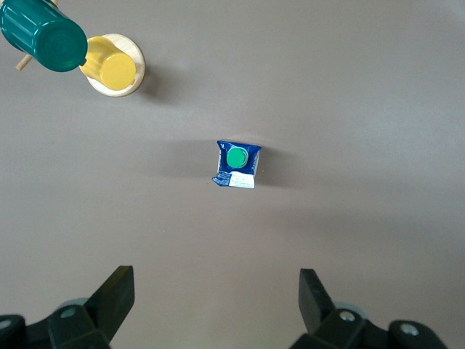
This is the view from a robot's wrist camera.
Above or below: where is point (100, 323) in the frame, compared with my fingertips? Below
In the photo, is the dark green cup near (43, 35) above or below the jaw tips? Above
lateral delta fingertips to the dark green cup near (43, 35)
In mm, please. Left 215 millimeters
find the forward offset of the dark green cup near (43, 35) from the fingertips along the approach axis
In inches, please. 7.2 inches
